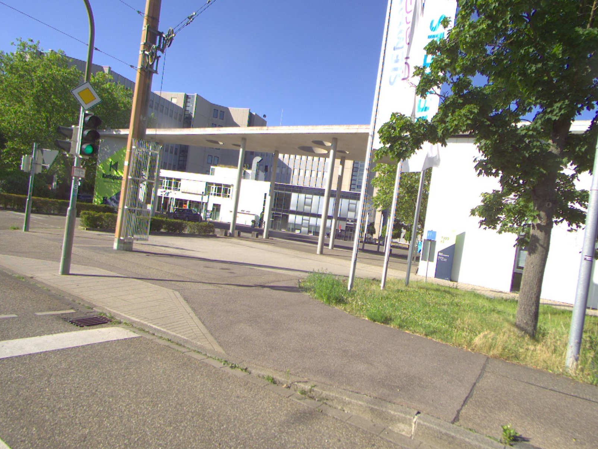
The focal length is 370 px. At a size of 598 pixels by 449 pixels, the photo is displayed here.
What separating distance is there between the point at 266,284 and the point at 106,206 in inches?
1141

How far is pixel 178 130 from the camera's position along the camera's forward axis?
33107mm

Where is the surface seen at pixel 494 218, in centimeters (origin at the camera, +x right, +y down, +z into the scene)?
(572, -17, 1044)

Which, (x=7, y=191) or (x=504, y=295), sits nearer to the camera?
(x=504, y=295)

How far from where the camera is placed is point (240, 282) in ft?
29.6

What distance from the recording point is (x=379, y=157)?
7.86 meters

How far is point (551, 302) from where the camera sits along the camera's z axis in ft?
54.3

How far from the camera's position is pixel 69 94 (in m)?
7.33

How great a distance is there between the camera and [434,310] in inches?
359

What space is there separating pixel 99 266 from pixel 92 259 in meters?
1.03

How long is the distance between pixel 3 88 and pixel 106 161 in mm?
12209

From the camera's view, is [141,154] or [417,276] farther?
[417,276]

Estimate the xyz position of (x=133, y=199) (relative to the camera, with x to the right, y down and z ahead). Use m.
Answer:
(-5.07, -0.71, 11.77)

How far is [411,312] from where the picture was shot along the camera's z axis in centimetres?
839

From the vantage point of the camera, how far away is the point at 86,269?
877cm

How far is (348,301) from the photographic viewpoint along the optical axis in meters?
8.11

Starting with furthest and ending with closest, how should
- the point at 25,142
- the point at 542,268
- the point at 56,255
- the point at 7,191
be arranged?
the point at 25,142 > the point at 7,191 > the point at 56,255 > the point at 542,268

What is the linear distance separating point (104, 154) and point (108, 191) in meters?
3.86

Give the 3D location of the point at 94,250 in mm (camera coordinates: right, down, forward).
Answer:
(-6313, 791, 11884)

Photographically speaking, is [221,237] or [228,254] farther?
[221,237]

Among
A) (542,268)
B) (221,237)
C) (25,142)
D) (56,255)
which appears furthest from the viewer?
(25,142)

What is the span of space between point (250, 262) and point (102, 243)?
5.57 meters

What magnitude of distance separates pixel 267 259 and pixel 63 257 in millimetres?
8703
